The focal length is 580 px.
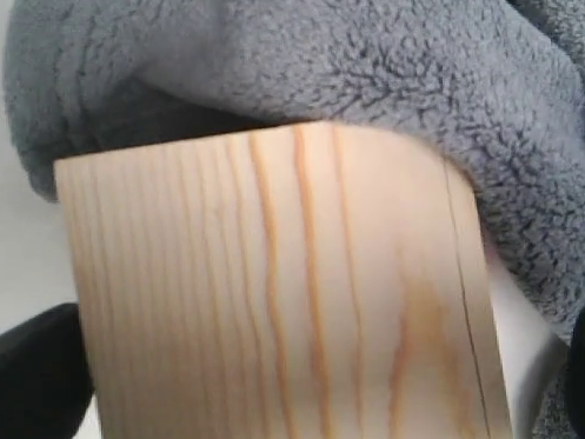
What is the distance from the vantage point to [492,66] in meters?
0.112

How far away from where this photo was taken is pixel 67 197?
0.108 metres

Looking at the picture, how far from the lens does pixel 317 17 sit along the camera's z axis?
11.1 cm

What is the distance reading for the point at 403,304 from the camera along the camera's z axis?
11.6 centimetres

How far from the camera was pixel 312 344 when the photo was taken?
4.47 inches

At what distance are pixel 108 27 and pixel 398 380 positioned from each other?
9.4 centimetres

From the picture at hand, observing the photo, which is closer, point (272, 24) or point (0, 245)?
point (272, 24)

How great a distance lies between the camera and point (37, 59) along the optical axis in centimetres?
13.2

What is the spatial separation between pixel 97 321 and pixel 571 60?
0.369 ft

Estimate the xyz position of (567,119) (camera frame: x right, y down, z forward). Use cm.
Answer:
(5.8, -2.1, 12.1)

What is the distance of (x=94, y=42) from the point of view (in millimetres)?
127

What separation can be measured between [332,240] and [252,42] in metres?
0.041

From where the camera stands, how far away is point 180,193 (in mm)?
110

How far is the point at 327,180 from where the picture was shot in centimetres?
11.3

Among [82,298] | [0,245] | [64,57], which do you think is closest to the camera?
[82,298]

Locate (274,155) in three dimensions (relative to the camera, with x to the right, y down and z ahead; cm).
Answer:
(-0.3, -1.2, 11.2)

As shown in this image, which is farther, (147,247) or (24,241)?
(24,241)

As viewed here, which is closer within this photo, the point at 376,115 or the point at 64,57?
the point at 376,115

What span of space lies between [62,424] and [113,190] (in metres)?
0.044

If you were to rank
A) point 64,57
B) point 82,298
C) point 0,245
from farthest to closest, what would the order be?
point 0,245
point 64,57
point 82,298

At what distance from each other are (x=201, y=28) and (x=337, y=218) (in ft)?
0.150

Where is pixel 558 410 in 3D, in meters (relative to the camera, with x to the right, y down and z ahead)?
(0.088, 0.063, 0.190)

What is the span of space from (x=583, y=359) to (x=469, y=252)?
0.030m
